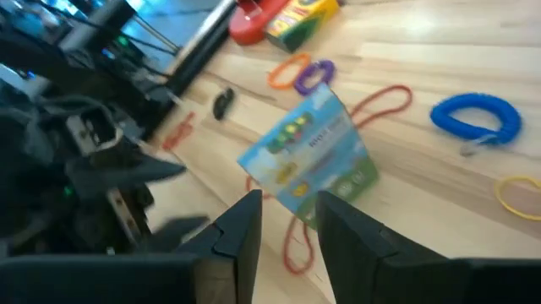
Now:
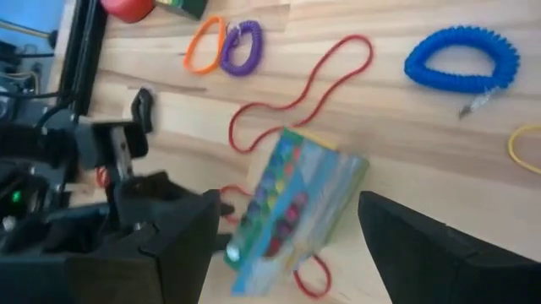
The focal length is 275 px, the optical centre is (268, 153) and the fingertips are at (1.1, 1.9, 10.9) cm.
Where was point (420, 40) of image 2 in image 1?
[449, 97]
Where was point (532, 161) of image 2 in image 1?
[513, 204]
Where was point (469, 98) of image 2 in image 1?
[472, 144]
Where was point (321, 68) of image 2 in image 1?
[368, 104]
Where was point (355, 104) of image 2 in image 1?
[385, 133]
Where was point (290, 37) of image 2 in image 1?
[353, 78]
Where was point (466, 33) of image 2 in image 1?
[485, 99]
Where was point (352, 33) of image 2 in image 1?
[399, 84]
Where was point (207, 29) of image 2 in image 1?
[295, 61]
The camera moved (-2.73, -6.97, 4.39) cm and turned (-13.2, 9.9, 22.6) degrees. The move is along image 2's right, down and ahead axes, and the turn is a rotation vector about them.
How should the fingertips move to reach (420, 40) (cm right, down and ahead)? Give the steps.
Same point in image 1: (449, 97)
Lens distortion: small
Without the rotation = (449, 97) rotated by (13.2, -9.9, -22.6) degrees = (356, -23)
Disparity in x = 356 − 420 = -64 px
Pixels from centre = 356 − 268 = 88 px
Depth = (focal length × move right − pixels from centre × move ahead) / disparity = (275 × (-2.73) − 88 × 4.39) / (-64) = (-750.75 − 386.32) / (-64) = -1137.07 / (-64) = 17.8 cm
Right of the camera ≈ 10.0 cm
Down from the camera ≈ -7.4 cm
From the fingertips = (right, down, depth) − fingertips = (10.0, -7.4, 17.8) − (1.1, 1.9, 10.9) = (8.9, -9.3, 6.9) cm
Between the fingers? no
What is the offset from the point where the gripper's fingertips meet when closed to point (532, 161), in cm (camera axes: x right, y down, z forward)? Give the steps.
Same point in image 1: (513, 204)
Lens distortion: small
Without the rotation = (513, 204) rotated by (13.2, -9.9, -22.6) degrees = (432, 60)
Disparity in y = 60 − 161 = -101 px
Pixels from centre = 60 − 153 = -93 px
Depth = (focal length × move down − pixels from centre × move ahead) / disparity = (275 × (-6.97) − (-93) × 4.39) / (-101) = (-1916.75 − (-408.27)) / (-101) = -1508.48 / (-101) = 14.9 cm
Right of the camera ≈ 14.5 cm
Down from the camera ≈ 0.5 cm
From the fingertips = (right, down, depth) − fingertips = (14.5, 0.5, 14.9) − (1.1, 1.9, 10.9) = (13.4, -1.4, 4.0) cm
Between the fingers? no
